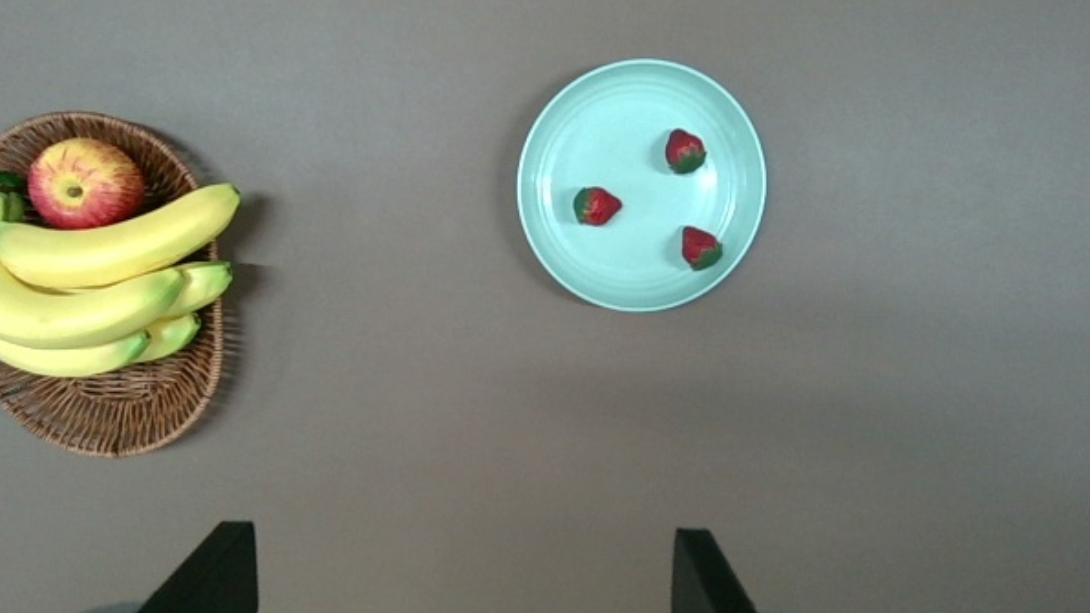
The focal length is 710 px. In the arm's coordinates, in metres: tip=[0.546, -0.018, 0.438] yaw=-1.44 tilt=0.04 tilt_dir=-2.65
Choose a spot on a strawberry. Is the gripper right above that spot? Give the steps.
Strawberry: at (597, 205)
Going straight down, the gripper lands at: (492, 311)
Offset right in the image ≈ 0.085 m
Offset up in the image ≈ 0.087 m
Image right, in the arm's axes = (cos(yaw), sin(yaw)) = (cos(-1.44), sin(-1.44)) = (0.130, -0.991)
Image up, in the arm's axes = (-sin(yaw), cos(yaw)) = (0.991, 0.130)
Move = offset right × image right + offset up × image up = 0.085 × (0.130, -0.991) + 0.087 × (0.991, 0.130) = (0.097, -0.073) m
Target = tip + move = (0.546, -0.018) + (0.097, -0.073) = (0.643, -0.091) m
Distance to move = √(0.097² + (-0.073)²) = 0.121 m
Lined up (within 0.02 m)? 0.121 ≥ 0.02, so no
